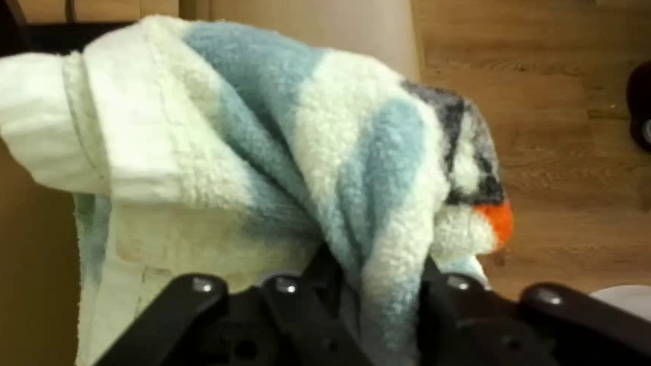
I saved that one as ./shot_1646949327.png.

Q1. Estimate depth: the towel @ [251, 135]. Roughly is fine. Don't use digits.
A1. fifteen centimetres

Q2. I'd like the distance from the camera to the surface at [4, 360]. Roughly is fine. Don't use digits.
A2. thirty-five centimetres

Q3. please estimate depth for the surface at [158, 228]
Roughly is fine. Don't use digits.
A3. fifteen centimetres

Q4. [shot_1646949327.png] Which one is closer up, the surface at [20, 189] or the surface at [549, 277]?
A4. the surface at [20, 189]

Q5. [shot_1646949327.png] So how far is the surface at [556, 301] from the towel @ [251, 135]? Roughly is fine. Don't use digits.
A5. eight centimetres

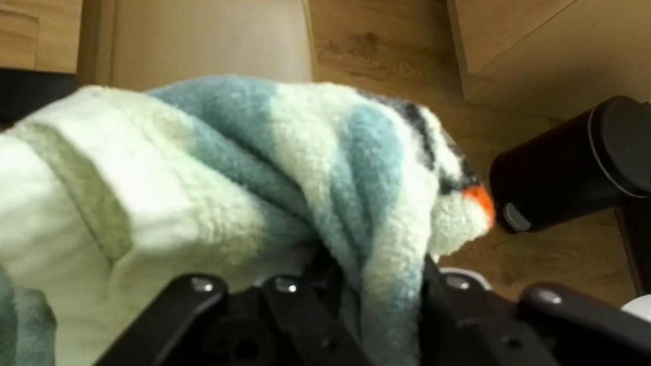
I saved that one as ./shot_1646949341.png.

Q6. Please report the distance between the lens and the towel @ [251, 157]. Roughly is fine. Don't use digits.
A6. fifteen centimetres

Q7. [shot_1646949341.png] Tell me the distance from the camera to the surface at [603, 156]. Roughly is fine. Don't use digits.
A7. one hundred eleven centimetres

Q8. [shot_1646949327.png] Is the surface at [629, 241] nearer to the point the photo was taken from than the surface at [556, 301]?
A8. nope

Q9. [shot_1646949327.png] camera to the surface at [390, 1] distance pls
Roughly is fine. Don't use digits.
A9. twenty-five centimetres

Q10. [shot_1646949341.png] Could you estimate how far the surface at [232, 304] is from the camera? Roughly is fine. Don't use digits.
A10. thirteen centimetres

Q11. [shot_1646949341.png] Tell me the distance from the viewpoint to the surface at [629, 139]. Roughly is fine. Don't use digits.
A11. one hundred fourteen centimetres

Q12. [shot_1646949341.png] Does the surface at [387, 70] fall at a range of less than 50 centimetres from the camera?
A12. nope

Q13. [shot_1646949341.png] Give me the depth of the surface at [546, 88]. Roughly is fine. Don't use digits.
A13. one hundred thirty-seven centimetres

